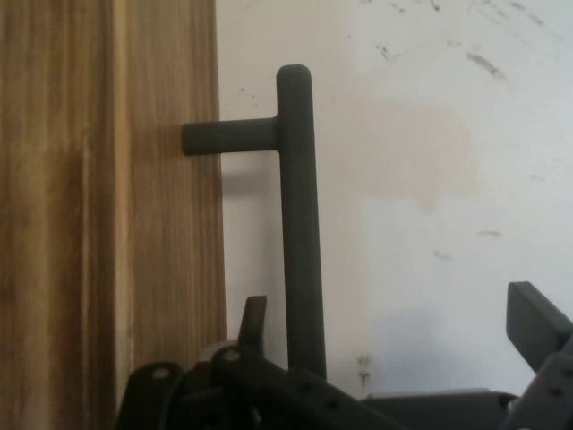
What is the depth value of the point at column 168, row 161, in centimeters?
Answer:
Looks like 20.8 centimeters.
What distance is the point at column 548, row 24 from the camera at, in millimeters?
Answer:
Roughly 280 millimeters.
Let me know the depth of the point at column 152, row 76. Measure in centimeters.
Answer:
19.7 centimeters from the camera.
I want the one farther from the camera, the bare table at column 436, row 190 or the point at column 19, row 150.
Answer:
The bare table at column 436, row 190 is deeper.
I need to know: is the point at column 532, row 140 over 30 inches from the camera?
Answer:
no
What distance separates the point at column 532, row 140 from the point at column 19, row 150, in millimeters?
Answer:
Approximately 233 millimeters.
